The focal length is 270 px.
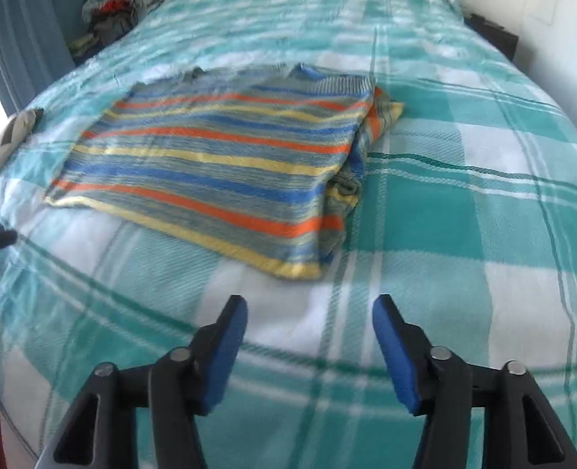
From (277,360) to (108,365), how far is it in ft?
0.268

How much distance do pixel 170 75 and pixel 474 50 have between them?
1.920 ft

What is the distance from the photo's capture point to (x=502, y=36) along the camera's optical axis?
30.84 inches

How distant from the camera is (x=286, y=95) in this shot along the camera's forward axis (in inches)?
10.48

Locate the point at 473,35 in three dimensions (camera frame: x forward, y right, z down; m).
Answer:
(0.464, 0.489, -0.544)

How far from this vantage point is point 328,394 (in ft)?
0.369

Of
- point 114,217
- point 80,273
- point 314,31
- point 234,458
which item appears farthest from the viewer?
point 314,31

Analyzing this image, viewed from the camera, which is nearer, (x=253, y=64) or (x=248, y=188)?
(x=248, y=188)

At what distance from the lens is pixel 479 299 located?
12.6 cm

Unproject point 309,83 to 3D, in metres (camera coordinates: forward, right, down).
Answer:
(0.280, 0.021, -0.173)

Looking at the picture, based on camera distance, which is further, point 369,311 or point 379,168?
point 379,168

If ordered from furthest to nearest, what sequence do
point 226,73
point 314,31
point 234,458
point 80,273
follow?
point 314,31 > point 226,73 > point 80,273 > point 234,458

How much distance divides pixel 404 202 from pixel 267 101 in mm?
179

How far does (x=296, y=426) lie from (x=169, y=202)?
0.168 meters

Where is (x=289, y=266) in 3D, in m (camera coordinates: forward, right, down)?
(0.153, 0.000, 0.018)

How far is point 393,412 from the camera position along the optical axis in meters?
0.102

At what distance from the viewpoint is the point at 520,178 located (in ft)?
0.549

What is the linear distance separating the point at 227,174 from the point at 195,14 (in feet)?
4.215

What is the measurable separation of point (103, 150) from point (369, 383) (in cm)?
34.0

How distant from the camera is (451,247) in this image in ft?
0.486

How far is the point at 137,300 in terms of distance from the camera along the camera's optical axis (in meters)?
0.148

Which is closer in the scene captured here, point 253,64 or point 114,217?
point 114,217

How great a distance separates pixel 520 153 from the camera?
0.181m
